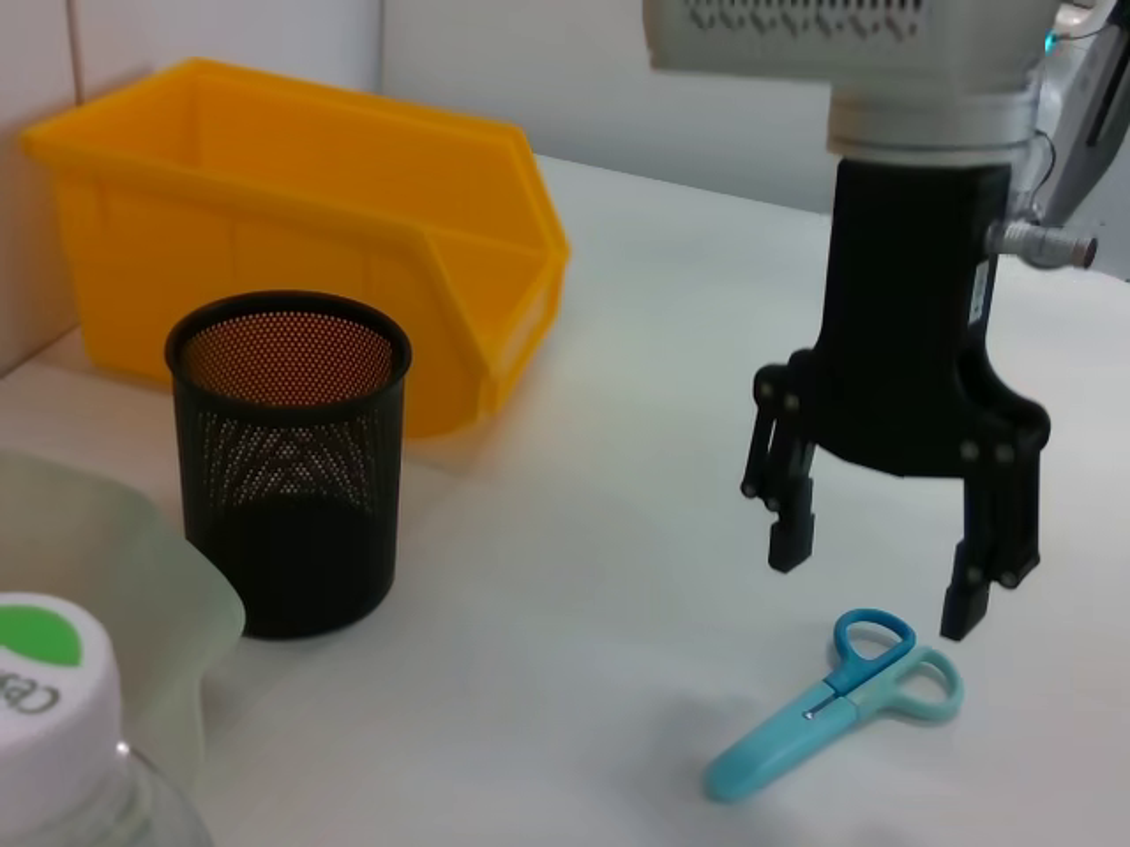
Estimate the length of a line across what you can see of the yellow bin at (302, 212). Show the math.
Physical size ≈ 24.4 cm
Edges: (52, 194), (559, 307)
Size in pixels = √((559 − 52)² + (307 − 194)²) = 519 px
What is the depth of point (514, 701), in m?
0.388
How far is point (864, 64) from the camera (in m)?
0.265
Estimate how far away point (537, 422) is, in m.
0.541
